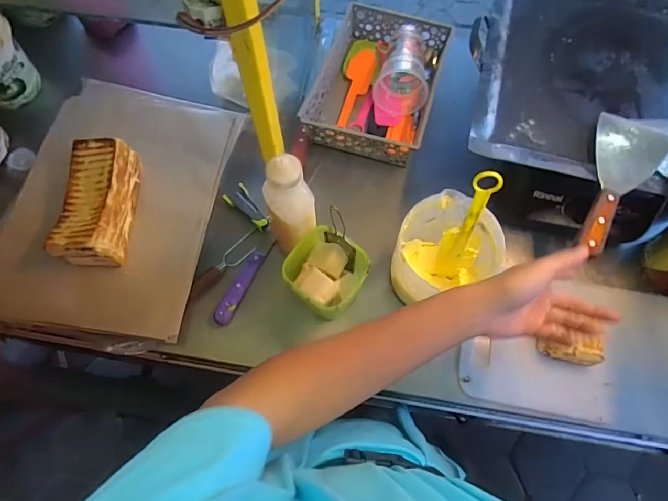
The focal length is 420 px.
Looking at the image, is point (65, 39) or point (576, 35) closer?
point (576, 35)

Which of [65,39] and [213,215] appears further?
[65,39]

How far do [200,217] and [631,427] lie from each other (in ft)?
2.25

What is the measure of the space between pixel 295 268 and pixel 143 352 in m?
0.25

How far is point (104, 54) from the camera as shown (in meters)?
0.84

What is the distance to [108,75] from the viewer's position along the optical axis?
0.86 metres

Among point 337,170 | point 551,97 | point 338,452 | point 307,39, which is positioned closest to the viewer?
point 338,452

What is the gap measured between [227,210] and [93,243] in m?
0.20

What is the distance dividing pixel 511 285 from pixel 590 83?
37.6 centimetres

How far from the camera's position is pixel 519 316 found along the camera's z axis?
410 millimetres

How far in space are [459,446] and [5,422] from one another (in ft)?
4.22

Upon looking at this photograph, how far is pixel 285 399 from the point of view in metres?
0.35

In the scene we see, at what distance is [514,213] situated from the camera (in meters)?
0.65

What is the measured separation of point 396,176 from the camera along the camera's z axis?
27.88 inches

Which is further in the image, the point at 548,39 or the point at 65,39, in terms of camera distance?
the point at 65,39

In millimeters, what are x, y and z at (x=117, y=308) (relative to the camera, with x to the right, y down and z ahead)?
(-307, 82, 587)

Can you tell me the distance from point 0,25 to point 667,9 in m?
1.06

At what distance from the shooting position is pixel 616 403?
0.59 m

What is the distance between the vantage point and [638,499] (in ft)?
3.79

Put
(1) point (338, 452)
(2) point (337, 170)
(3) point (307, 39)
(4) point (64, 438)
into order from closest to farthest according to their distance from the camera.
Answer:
(1) point (338, 452) < (2) point (337, 170) < (3) point (307, 39) < (4) point (64, 438)

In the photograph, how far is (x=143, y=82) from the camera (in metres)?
0.90

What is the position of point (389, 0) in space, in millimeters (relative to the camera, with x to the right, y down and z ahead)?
(282, -1284, 2141)

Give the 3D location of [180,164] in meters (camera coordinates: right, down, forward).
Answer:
(-0.247, -0.137, 0.665)
